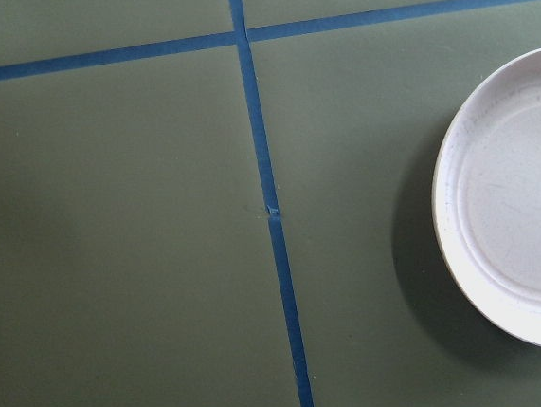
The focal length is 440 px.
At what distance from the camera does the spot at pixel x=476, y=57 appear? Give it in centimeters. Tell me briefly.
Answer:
The range from the camera to the spot at pixel x=476, y=57 is 34.5 cm.
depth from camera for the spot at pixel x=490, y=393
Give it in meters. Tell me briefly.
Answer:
The camera sees the spot at pixel x=490, y=393 at a depth of 0.347 m.
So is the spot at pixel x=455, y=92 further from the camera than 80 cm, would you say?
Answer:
Nope
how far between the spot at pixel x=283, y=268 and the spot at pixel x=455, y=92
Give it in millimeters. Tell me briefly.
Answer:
Straight-line distance, the spot at pixel x=283, y=268 to the spot at pixel x=455, y=92: 192 mm.
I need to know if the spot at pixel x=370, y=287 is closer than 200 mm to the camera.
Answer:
Nope
